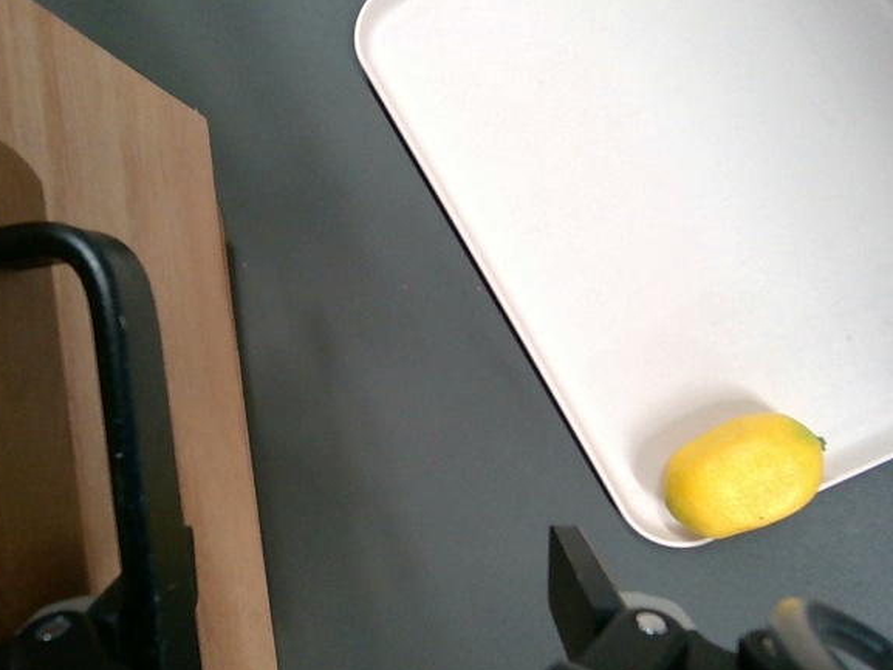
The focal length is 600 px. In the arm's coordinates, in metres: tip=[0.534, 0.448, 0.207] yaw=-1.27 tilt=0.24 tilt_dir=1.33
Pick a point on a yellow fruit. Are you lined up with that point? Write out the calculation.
Yellow fruit: at (746, 474)
Going straight down, the gripper lands at: (465, 412)
Error right in the image ≈ 0.146 m
Error up in the image ≈ -0.024 m
Image right, in the arm's axes = (cos(yaw), sin(yaw)) = (cos(-1.27), sin(-1.27)) = (0.296, -0.955)
Image up, in the arm's axes = (-sin(yaw), cos(yaw)) = (0.955, 0.296)
Move = error right × image right + error up × image up = 0.146 × (0.296, -0.955) + (-0.024) × (0.955, 0.296) = (0.020, -0.147) m
Goal = tip + move = (0.534, 0.448) + (0.020, -0.147) = (0.554, 0.301) m
Distance to move = √(0.020² + (-0.147)²) = 0.148 m
Lined up (within 0.02 m)? 0.148 ≥ 0.02, so no
